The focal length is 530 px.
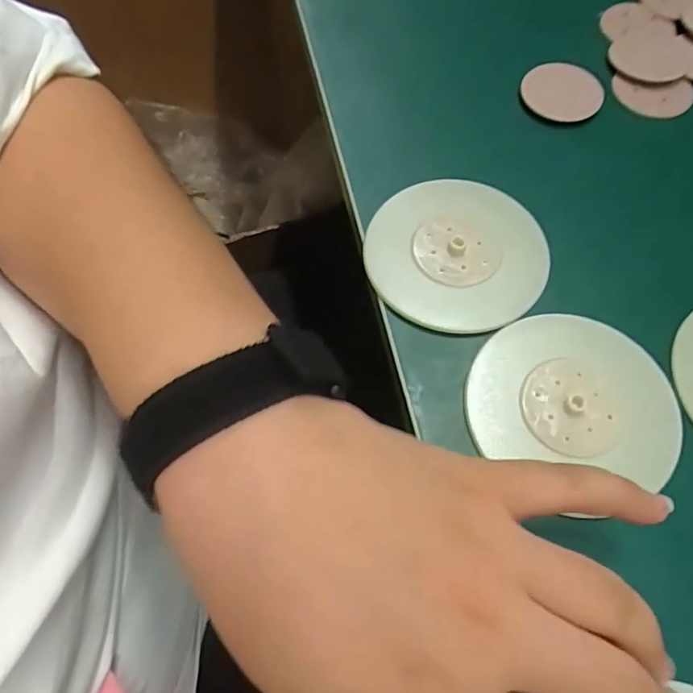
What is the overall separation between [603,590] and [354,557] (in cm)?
7.7

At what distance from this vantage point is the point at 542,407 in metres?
0.222

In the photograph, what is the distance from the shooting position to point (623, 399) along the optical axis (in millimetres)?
221

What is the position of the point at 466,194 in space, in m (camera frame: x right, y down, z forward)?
(0.060, -0.076, 0.266)

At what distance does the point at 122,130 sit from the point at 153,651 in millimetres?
252

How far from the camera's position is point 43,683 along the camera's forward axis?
19.7 centimetres

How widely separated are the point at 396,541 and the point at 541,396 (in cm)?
10.9

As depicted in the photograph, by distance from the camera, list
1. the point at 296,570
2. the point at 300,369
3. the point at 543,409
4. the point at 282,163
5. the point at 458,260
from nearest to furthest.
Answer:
the point at 296,570
the point at 300,369
the point at 543,409
the point at 458,260
the point at 282,163

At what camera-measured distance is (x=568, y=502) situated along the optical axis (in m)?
0.166

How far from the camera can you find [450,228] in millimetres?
256

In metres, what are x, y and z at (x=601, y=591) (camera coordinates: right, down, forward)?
(0.075, 0.072, 0.157)

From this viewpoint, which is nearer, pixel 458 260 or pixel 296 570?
pixel 296 570

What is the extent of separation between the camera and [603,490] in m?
0.167

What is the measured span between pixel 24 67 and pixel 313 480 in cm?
21.3

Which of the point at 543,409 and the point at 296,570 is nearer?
the point at 296,570

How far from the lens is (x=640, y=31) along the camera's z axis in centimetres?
31.2

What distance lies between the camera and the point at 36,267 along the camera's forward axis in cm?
22.4

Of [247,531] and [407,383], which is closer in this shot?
[247,531]

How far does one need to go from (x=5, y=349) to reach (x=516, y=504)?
17.2 centimetres

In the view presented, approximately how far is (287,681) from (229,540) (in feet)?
0.136

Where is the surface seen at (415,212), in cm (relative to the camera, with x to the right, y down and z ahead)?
(3.4, -6.6, 26.4)

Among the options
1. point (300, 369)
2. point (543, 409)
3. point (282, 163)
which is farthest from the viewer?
point (282, 163)

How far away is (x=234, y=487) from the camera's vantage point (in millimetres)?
144
